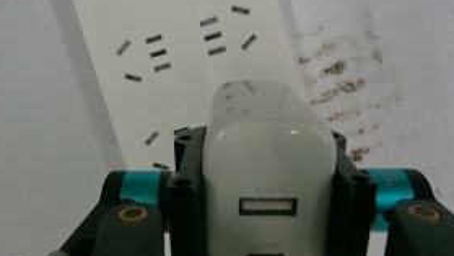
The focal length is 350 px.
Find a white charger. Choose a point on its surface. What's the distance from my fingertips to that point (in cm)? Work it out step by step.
Where the fingertips would meet: at (246, 162), depth ≈ 11.2 cm
White charger: at (266, 216), depth ≈ 8.4 cm
Forward = object depth − fingertip depth = 8.4 − 11.2 = -2.8 cm
Right of the fingertips ≈ 0.2 cm
Down from the fingertips ≈ 1.1 cm
Straight-line distance = √(forward² + right² + down²) = √((-2.8)² + 0.2² + 1.1²) = 3.0 cm
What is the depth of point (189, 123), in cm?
15.8
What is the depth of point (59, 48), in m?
0.189
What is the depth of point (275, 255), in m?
0.087
